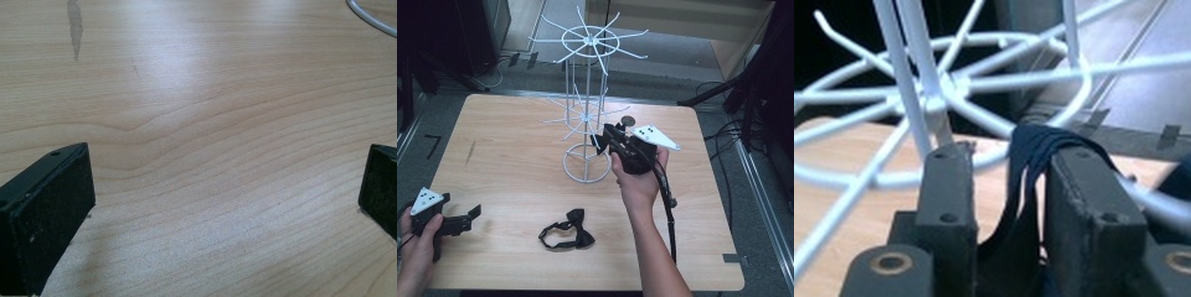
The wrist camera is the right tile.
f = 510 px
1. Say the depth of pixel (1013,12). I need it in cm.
157.1 cm
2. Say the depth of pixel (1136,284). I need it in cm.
7.5 cm
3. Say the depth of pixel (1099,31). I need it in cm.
235.7 cm
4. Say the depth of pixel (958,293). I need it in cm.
7.9 cm
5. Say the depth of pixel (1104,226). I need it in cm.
7.5 cm
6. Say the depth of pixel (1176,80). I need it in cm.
185.7 cm
